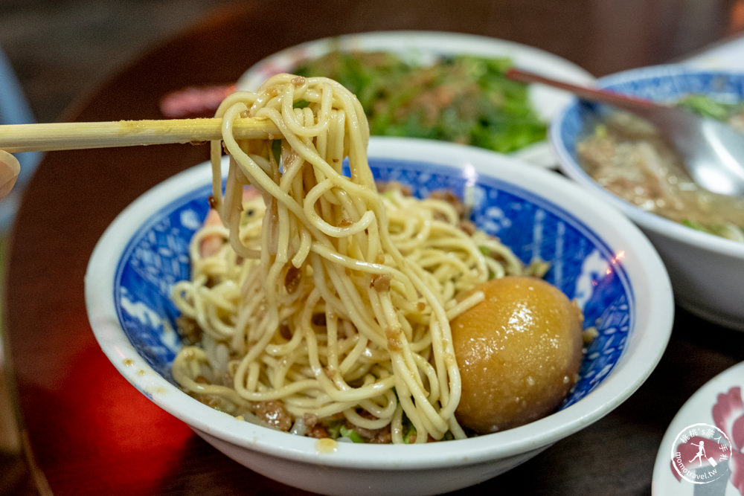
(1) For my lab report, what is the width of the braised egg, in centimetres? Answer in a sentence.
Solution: The braised egg measures 4.7 centimeters across.
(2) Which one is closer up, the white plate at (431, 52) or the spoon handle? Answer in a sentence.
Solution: Comparing the white plate at (431, 52) with the spoon handle, the nearer to the camera is the spoon handle.
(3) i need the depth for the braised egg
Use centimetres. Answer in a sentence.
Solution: From the lens, the braised egg is about 23.6 centimeters away.
